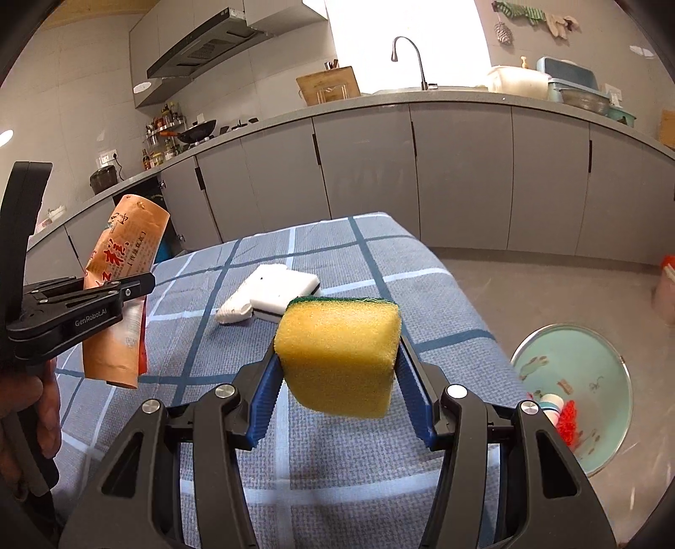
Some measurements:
1. Hey, how wide's the yellow sponge at x=336, y=349?
Close to 4.8 cm.
2. Estimate the true distance between the yellow sponge at x=336, y=349 and the orange wrapper at x=125, y=250.
That's roughly 19.0 cm.
3. Do you think the orange wrapper at x=125, y=250 or the yellow sponge at x=336, y=349 is closer to the camera?
The yellow sponge.
